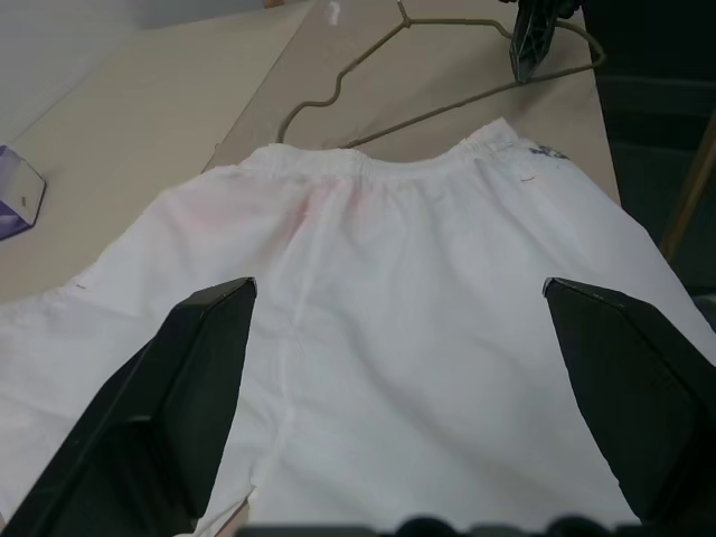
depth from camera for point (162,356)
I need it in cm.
Its depth is about 6.7 cm.
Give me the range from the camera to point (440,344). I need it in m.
It's 0.256 m away.
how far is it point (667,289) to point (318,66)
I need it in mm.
They're about 488 mm apart.
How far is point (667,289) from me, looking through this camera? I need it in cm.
The camera is 22.9 cm from point (667,289).
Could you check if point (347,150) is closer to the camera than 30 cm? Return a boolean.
False
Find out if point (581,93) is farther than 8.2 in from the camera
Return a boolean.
True
